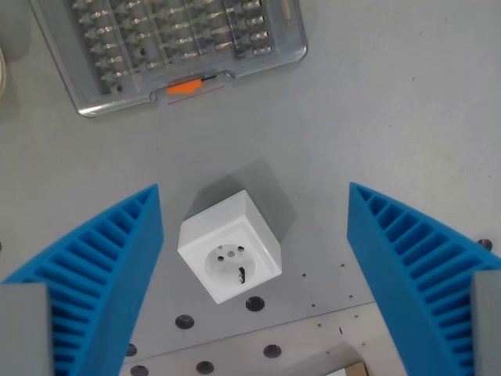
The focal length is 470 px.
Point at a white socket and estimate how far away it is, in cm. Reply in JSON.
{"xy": [228, 246], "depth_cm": 37.4}
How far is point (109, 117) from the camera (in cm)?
36.2
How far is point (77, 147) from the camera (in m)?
0.372
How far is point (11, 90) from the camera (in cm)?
35.1
